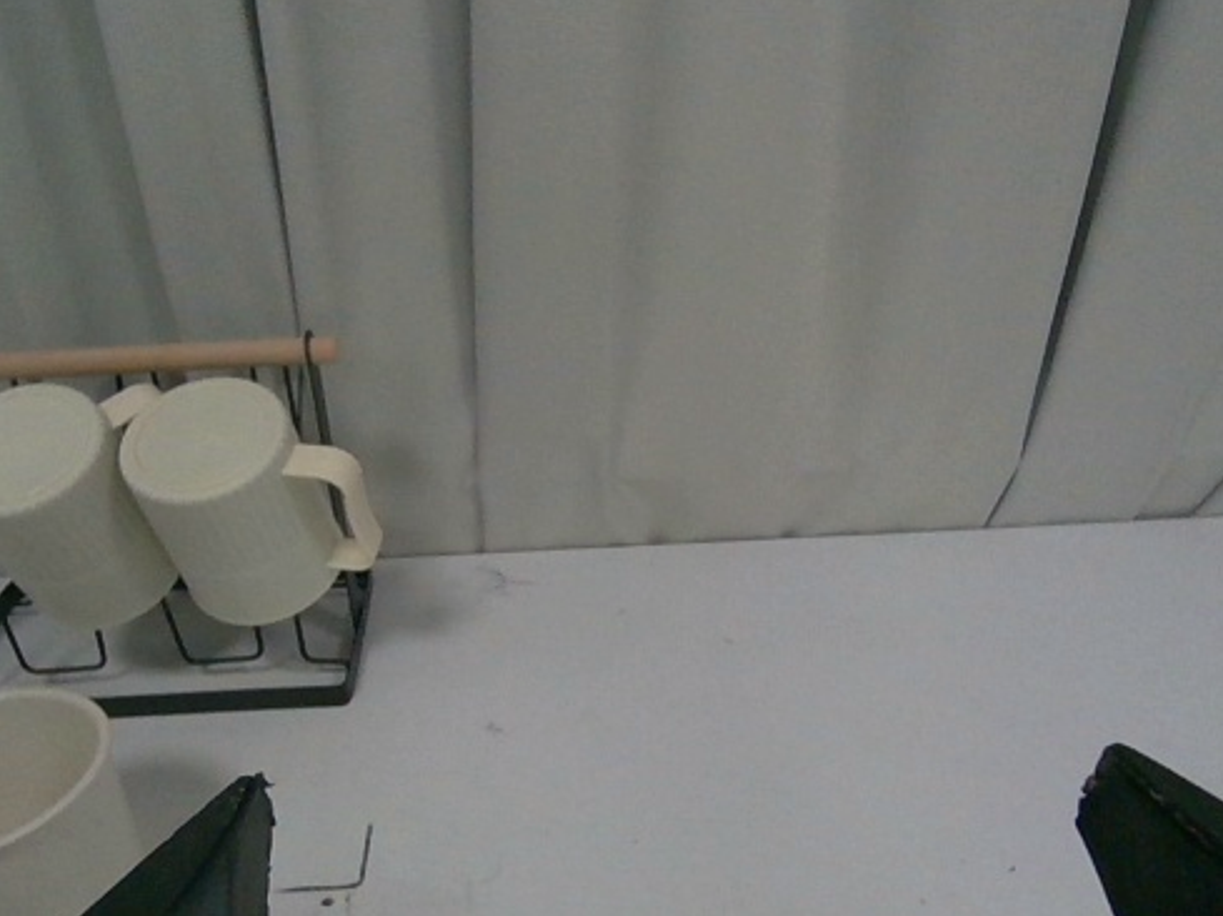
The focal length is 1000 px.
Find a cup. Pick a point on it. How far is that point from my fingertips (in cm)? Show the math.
Where the fingertips would meet: pixel (634, 781), depth ≈ 10.0 cm
Cup: pixel (231, 489), depth ≈ 42.3 cm
Ahead = object depth − fingertip depth = 42.3 − 10.0 = 32.3 cm
Right of the fingertips ≈ -14.6 cm
Down from the fingertips ≈ -5.2 cm
Distance = √(ahead² + right² + down²) = √(32.3² + (-14.6)² + (-5.2)²) = 35.8 cm
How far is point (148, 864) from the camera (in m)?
0.08
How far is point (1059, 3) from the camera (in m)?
0.47
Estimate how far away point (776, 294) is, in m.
0.55
